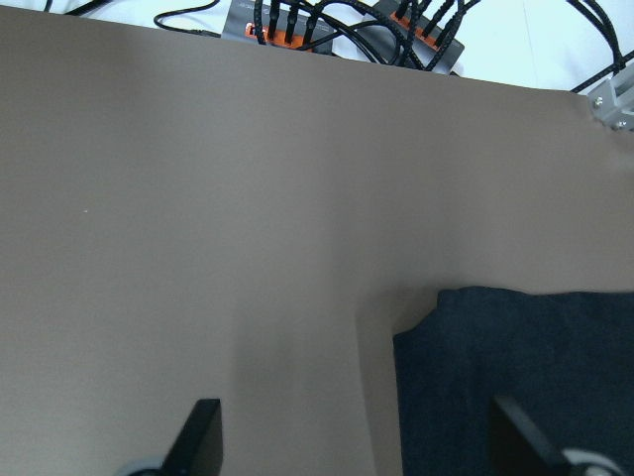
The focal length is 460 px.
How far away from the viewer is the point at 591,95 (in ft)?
1.215

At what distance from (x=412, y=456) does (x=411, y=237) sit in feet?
0.433

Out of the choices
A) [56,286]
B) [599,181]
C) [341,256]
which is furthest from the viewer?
[599,181]

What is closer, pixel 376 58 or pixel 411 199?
pixel 411 199

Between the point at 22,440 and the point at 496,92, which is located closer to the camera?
the point at 22,440

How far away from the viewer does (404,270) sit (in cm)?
29.7

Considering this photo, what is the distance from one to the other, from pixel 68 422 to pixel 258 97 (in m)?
0.221

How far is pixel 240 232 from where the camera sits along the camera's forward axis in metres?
0.279

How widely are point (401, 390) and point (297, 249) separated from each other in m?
0.103

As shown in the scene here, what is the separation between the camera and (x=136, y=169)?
10.95 inches

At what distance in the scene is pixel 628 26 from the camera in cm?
53.2

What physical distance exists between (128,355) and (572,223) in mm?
311

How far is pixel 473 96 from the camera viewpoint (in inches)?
13.90

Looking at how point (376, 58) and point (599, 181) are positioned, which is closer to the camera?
point (599, 181)

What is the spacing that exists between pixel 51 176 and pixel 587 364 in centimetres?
35.1

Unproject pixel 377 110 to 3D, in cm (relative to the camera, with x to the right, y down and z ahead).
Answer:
(4.3, -9.3, 33.1)

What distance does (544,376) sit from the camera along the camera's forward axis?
0.949 ft

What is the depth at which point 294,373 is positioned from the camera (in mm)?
258

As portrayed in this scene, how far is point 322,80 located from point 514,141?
15.3 centimetres

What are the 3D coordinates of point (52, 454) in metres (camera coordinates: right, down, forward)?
(-0.125, 0.102, 0.217)

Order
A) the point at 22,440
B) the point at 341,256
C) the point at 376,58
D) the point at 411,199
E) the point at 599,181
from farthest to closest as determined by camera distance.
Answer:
the point at 376,58 > the point at 599,181 > the point at 411,199 > the point at 341,256 > the point at 22,440

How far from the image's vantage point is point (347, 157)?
0.314 m

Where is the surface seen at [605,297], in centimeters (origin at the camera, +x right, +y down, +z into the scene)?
(20.2, 4.0, 32.2)
